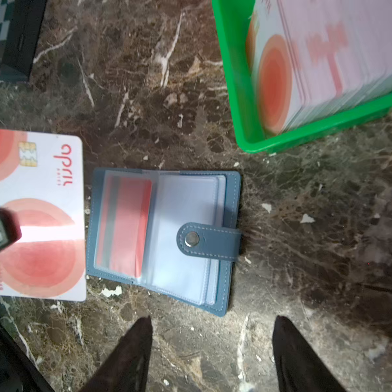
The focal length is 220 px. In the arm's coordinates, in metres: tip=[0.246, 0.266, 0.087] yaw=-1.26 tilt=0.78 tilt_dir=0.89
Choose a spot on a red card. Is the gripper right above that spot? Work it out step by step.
Red card: pixel (125, 224)
Going straight down, the gripper lands at: (260, 292)
Offset right in the picture ≈ -0.122 m
Offset up in the picture ≈ 0.049 m
Picture right, in the arm's axes = (cos(yaw), sin(yaw)) = (cos(-1.26), sin(-1.26)) = (0.306, -0.952)
Picture up, in the arm's axes = (-sin(yaw), cos(yaw)) = (0.952, 0.306)
Move = offset right · picture right + offset up · picture up = -0.122 · (0.306, -0.952) + 0.049 · (0.952, 0.306) = (0.009, 0.131) m
Target = tip + move = (0.246, 0.266) + (0.009, 0.131) = (0.255, 0.397) m
Length of the move = √(0.009² + 0.131²) = 0.131 m
Lined up (within 0.02 m)? 0.131 ≥ 0.02, so no
